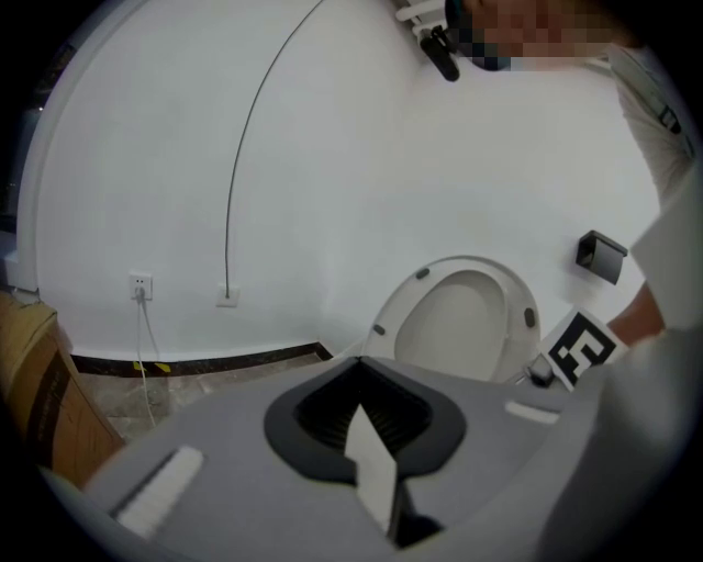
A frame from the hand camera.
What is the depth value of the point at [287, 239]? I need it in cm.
69.5 cm
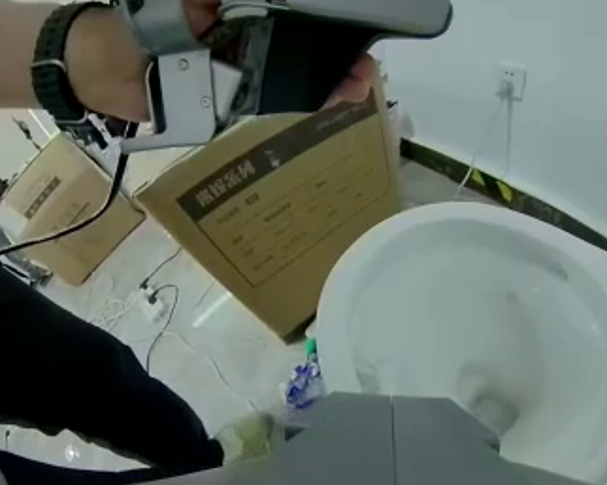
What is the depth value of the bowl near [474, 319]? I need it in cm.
37.0 cm
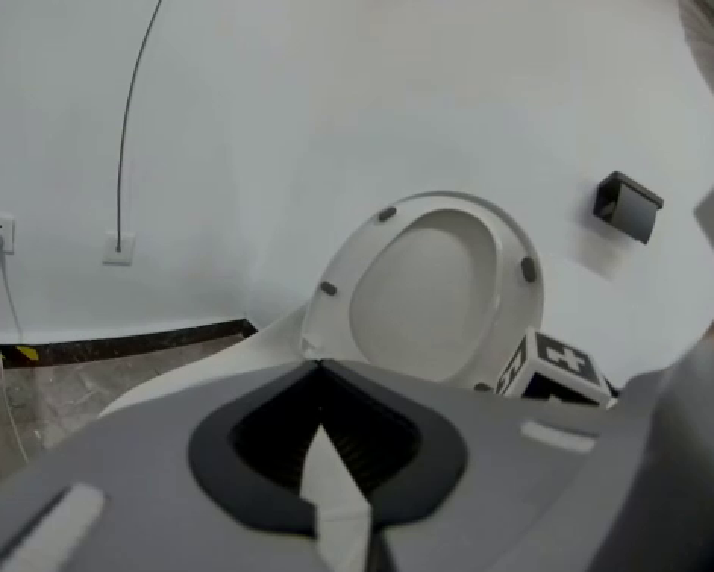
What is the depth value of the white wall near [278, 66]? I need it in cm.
53.8 cm
